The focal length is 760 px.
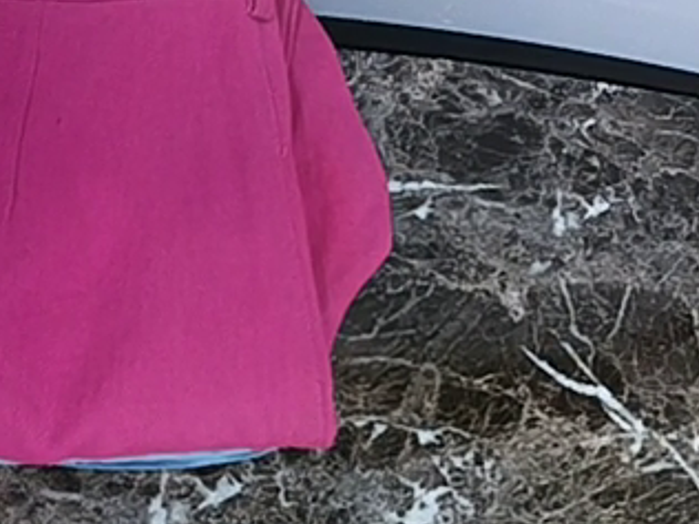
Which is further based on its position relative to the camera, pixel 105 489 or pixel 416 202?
pixel 416 202

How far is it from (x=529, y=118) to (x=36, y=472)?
0.313m

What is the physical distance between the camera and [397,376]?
0.344 metres

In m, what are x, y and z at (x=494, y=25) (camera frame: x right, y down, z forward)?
(0.087, -0.145, 0.443)

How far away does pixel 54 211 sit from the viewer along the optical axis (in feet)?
0.871

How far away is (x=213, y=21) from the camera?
1.009 feet

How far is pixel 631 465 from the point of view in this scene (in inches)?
14.05

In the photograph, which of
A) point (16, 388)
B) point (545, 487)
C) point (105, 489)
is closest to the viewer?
point (16, 388)

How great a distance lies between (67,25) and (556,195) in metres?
0.263

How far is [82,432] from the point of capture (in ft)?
0.817

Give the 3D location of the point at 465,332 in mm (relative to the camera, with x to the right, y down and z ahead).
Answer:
(56, 34, 361)

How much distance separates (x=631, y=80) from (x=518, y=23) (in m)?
0.095

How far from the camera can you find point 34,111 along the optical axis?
0.904 ft

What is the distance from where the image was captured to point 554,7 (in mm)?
428

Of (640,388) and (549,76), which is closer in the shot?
(640,388)

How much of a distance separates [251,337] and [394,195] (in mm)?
136

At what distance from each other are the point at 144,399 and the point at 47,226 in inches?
2.84

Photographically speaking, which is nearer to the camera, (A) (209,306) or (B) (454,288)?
(A) (209,306)

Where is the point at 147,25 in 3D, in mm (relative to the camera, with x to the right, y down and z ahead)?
(-85, -98, 299)

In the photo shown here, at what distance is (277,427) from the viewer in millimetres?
267

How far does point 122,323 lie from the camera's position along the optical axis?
0.856 feet

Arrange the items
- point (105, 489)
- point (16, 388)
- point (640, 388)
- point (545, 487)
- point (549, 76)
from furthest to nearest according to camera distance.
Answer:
point (549, 76)
point (640, 388)
point (545, 487)
point (105, 489)
point (16, 388)

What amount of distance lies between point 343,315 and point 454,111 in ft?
0.438
